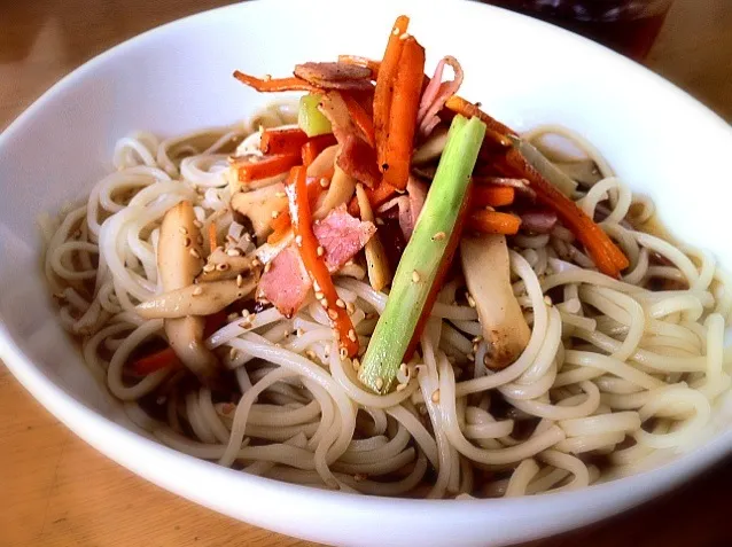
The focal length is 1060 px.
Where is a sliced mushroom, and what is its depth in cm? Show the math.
Location: (180, 278)
Endpoints: (173, 206), (205, 383)
Span in the image = √((205 − 173)² + (383 − 206)²) = 180 px
Actual span ≈ 4.4 cm
Depth = focal length × actual span / span in the image = 1060 × 4.4 / 180 = 25.9 cm
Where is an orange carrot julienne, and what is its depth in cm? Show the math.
Location: (317, 259)
Endpoints: (291, 170), (349, 356)
Span in the image = √((349 − 291)² + (356 − 170)²) = 195 px
Actual span ≈ 4.5 cm
Depth = focal length × actual span / span in the image = 1060 × 4.5 / 195 = 24.5 cm
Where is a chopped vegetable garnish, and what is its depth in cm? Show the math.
Location: (423, 258)
Endpoints: (375, 391), (476, 118)
Span in the image = √((476 − 375)² + (391 − 118)²) = 291 px
Actual span ≈ 6.6 cm
Depth = focal length × actual span / span in the image = 1060 × 6.6 / 291 = 24.0 cm
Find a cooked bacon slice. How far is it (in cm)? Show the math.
Location: (291, 266)
Endpoints: (267, 299), (360, 220)
Span in the image = √((360 − 267)² + (299 − 220)²) = 122 px
Actual span ≈ 2.8 cm
Depth = focal length × actual span / span in the image = 1060 × 2.8 / 122 = 24.3 cm
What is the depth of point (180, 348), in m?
0.252
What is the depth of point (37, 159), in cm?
27.1
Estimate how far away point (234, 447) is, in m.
0.240
